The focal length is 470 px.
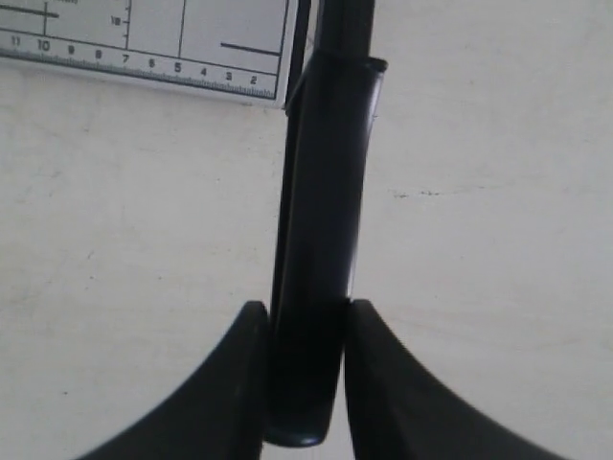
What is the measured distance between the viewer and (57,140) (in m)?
0.224

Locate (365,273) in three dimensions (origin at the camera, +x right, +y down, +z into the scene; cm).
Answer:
(3.2, 3.4, 25.3)

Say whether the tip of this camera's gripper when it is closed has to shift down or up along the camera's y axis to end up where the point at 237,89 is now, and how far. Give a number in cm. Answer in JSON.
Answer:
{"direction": "up", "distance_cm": 8.0}

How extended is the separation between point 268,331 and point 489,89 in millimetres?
193

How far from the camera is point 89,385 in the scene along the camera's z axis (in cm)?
24.8

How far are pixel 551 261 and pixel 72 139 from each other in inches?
10.06

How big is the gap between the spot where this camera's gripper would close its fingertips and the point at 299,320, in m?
0.021

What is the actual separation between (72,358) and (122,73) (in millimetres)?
150

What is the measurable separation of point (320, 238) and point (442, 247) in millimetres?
168

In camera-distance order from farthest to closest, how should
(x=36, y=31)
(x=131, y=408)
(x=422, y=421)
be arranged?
(x=131, y=408)
(x=36, y=31)
(x=422, y=421)

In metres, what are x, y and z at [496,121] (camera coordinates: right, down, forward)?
(0.098, -0.045, 0.244)

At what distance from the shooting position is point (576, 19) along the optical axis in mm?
238

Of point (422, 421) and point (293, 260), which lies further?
point (293, 260)

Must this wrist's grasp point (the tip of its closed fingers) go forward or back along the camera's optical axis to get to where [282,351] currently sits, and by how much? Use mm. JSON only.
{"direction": "back", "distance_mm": 30}

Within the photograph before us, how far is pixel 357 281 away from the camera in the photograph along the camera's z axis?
253 millimetres

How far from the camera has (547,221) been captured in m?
0.257

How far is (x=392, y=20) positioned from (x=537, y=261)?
15.1 centimetres

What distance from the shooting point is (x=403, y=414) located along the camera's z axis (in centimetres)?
6.9

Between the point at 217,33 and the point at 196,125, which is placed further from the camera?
the point at 196,125

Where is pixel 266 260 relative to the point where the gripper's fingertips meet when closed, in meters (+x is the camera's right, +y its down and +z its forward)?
(-0.020, -0.006, 0.125)

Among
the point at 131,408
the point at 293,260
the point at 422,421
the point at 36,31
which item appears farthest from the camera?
the point at 131,408

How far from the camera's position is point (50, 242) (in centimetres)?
23.2

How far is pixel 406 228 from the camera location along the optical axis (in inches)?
9.85

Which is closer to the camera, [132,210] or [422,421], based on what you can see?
[422,421]

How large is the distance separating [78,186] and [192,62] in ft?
0.295

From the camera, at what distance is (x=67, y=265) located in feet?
0.772

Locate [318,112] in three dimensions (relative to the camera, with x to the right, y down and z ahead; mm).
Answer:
(3, -21, 101)
